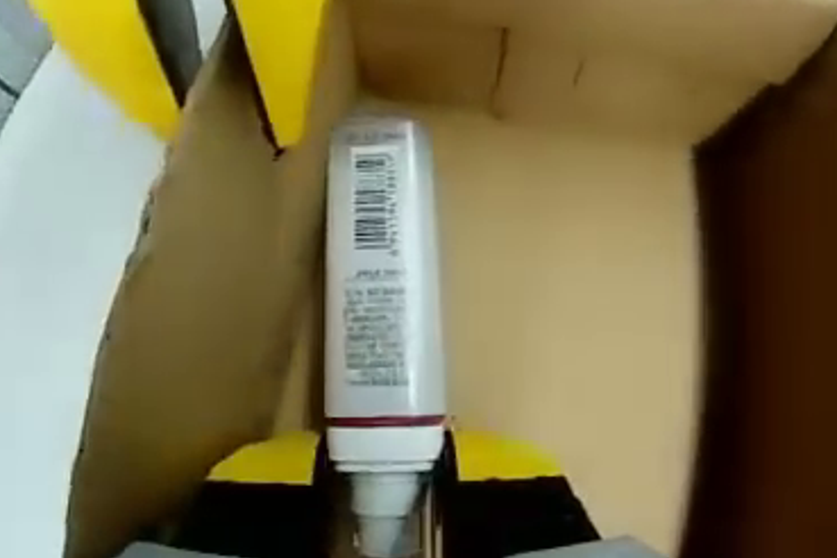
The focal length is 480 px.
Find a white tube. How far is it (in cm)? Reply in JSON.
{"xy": [386, 411], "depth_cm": 10.2}
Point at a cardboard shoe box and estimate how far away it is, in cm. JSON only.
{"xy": [720, 259], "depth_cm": 13.4}
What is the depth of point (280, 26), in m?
0.073
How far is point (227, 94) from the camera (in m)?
0.082
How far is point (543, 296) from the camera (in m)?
0.137
